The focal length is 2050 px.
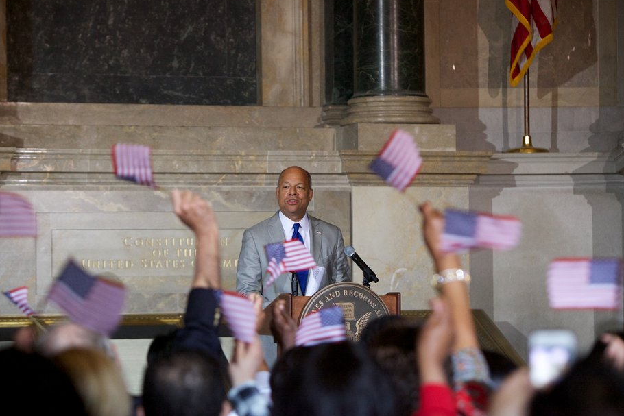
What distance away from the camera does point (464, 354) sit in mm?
5395

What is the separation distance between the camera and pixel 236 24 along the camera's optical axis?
21.2m

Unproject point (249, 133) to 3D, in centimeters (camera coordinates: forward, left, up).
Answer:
(1975, 60, 71)

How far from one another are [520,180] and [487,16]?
216 cm

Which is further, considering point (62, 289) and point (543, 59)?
point (543, 59)

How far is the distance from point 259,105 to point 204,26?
0.99 m

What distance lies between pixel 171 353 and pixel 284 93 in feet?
51.9

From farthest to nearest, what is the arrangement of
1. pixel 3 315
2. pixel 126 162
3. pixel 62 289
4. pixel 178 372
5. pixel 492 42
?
1. pixel 492 42
2. pixel 3 315
3. pixel 126 162
4. pixel 62 289
5. pixel 178 372

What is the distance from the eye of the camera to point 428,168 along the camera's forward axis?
720 inches

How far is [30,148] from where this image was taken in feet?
59.4

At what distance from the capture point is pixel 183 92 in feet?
68.4

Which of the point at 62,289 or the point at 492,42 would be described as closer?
the point at 62,289

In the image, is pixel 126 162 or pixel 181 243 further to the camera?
pixel 181 243

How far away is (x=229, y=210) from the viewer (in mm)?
18467

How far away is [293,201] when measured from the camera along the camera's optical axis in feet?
47.4

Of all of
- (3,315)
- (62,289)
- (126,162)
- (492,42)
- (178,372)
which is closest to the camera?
(178,372)

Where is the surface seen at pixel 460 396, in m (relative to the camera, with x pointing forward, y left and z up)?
(5.14, -0.37, -0.47)

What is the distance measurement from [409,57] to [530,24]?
1408 millimetres

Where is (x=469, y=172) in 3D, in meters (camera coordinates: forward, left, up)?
(18.55, -1.42, 0.32)

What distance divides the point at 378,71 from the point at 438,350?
1408cm

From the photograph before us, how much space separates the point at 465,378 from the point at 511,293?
566 inches

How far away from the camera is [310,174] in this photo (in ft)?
61.2

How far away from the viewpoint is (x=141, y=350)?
15832 millimetres
